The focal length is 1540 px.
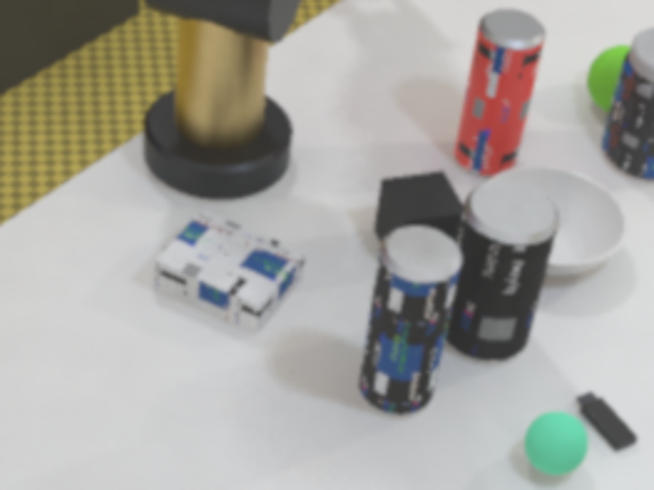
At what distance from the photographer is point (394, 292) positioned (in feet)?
3.237

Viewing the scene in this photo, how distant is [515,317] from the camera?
1077 mm

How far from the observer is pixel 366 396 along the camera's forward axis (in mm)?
1060

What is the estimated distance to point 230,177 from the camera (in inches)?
47.16

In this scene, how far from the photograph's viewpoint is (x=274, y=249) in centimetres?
113.5

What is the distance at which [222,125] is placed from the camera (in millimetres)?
1194

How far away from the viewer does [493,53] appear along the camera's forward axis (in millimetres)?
1192

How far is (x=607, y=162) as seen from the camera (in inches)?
51.27
